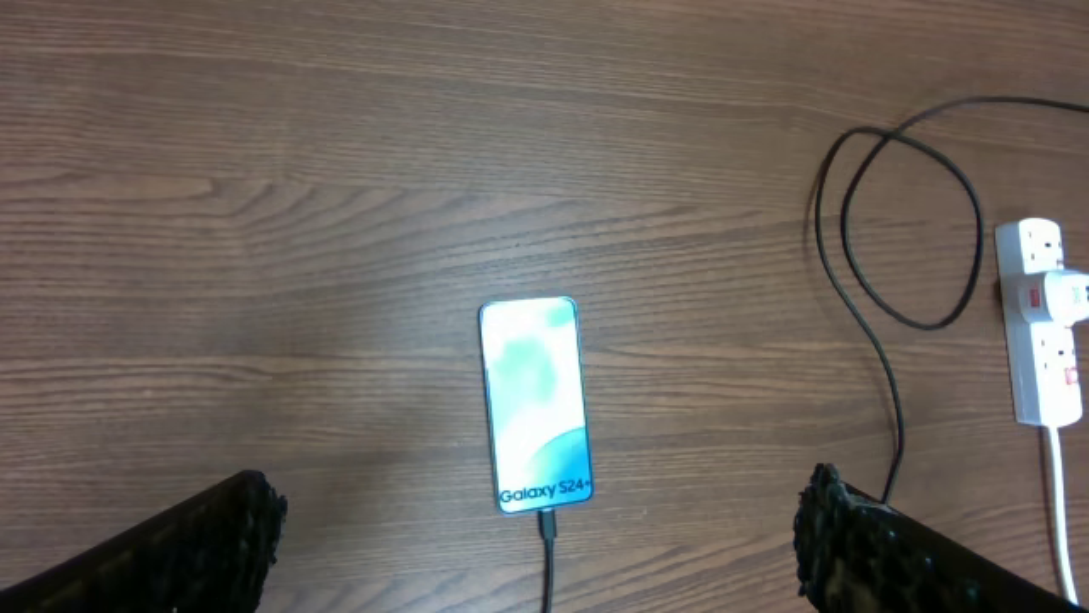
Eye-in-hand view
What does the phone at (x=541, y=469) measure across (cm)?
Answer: I'd put it at 7.4cm.
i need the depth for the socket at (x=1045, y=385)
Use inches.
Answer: About 21.2in.
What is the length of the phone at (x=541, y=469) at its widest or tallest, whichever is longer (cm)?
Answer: About 15.7cm.
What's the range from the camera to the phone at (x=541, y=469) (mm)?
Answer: The depth is 418mm.
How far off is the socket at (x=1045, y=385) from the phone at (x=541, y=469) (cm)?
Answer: Straight line: 51.0cm.
